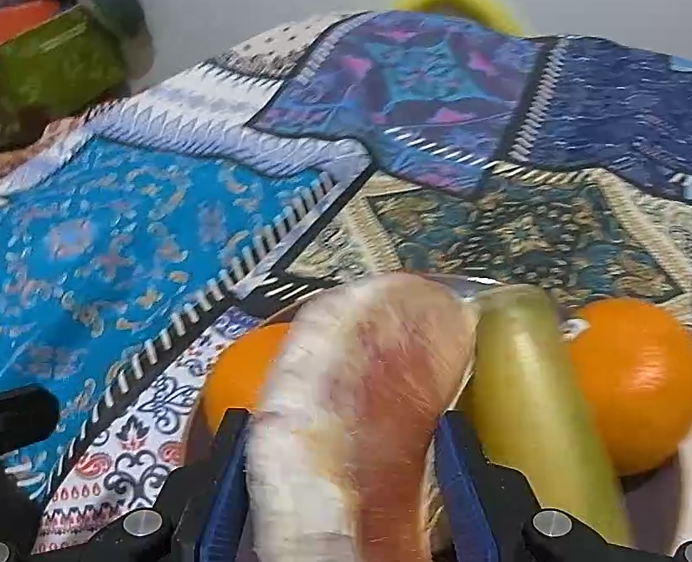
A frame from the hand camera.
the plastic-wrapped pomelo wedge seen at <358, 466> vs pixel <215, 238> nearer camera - the plastic-wrapped pomelo wedge seen at <358, 466>
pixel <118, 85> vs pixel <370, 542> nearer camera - pixel <370, 542>
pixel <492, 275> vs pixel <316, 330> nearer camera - pixel <316, 330>
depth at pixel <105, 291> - 0.272 m
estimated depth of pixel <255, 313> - 0.264 m
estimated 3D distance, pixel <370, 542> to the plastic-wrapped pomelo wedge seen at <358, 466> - 0.016 m
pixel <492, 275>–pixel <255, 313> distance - 0.131 m
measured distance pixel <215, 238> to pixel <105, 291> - 0.078 m
